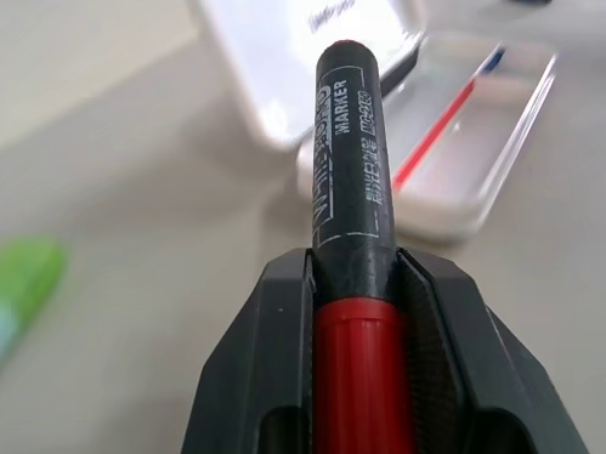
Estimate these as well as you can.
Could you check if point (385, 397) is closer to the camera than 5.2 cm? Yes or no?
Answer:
No
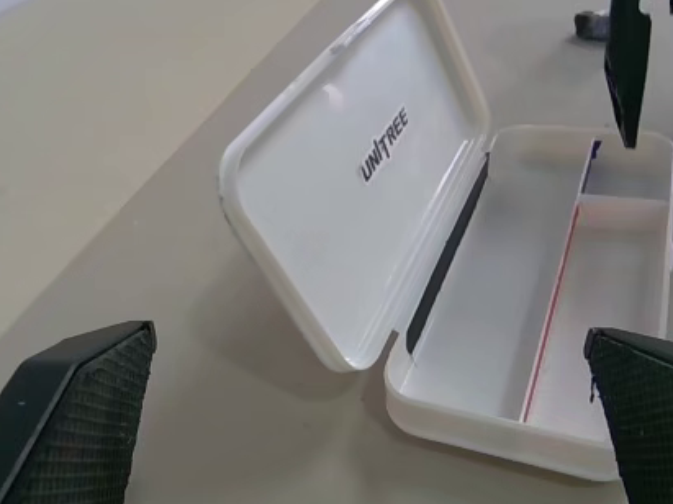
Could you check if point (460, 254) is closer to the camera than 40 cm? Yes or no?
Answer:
Yes
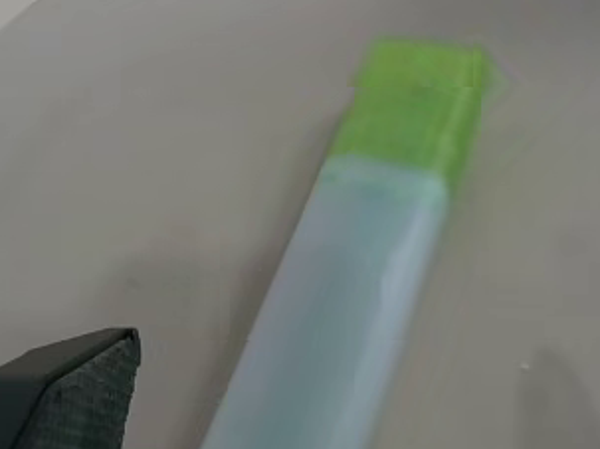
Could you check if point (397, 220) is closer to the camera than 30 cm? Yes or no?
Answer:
Yes
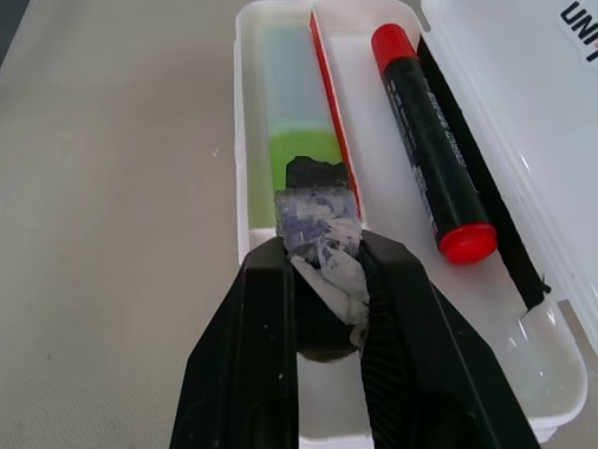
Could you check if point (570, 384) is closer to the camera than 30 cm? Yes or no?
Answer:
Yes
